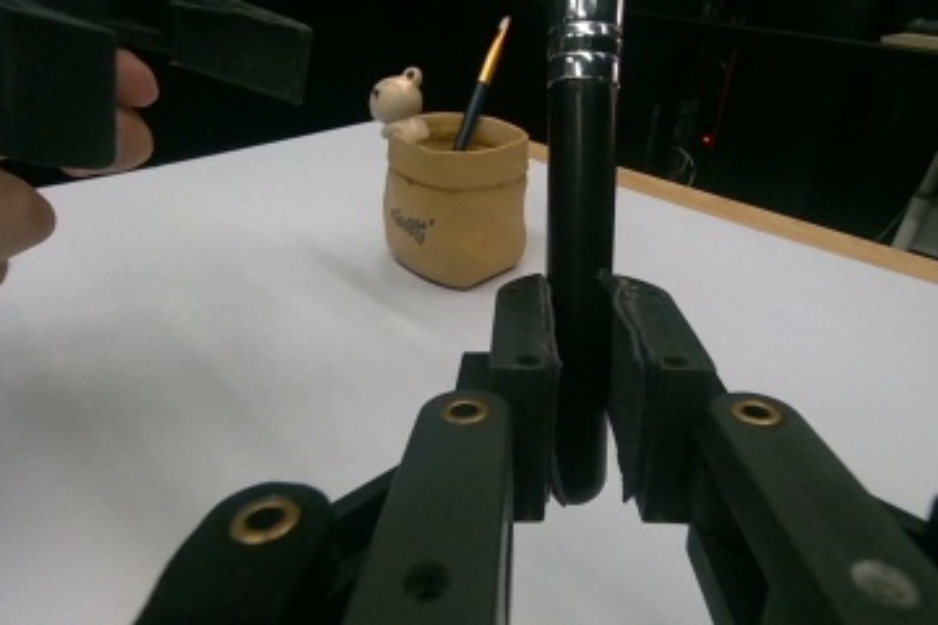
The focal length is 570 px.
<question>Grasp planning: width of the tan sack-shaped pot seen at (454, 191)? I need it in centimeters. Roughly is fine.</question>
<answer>Approx. 8cm</answer>
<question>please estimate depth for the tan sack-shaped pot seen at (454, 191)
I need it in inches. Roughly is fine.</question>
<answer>Approx. 11in</answer>
